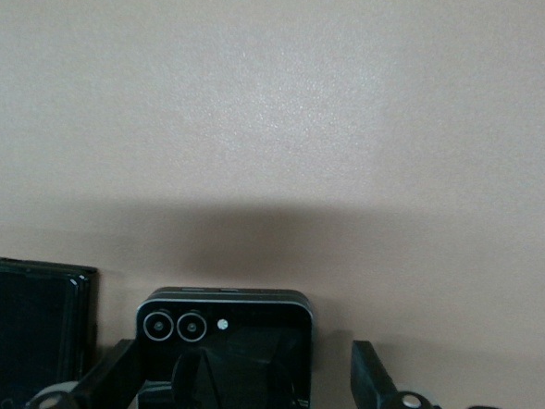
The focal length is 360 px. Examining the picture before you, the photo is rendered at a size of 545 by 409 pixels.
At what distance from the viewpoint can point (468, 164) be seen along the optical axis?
149 mm

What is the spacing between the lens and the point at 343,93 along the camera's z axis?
14.6cm

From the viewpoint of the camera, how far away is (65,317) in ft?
0.47

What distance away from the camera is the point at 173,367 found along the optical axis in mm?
140

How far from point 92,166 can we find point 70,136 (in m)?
0.01

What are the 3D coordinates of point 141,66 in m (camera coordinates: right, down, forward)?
(-0.053, -0.056, 0.145)

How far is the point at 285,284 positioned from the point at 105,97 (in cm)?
10.7

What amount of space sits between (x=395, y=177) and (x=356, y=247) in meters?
0.03

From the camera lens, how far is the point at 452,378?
158 mm

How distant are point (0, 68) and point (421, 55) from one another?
17.0cm

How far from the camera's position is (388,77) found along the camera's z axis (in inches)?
5.73

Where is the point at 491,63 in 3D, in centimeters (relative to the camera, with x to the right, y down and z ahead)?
(8.8, -5.7, 14.5)

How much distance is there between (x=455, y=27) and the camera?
0.472ft

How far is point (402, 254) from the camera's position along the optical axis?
0.15 meters
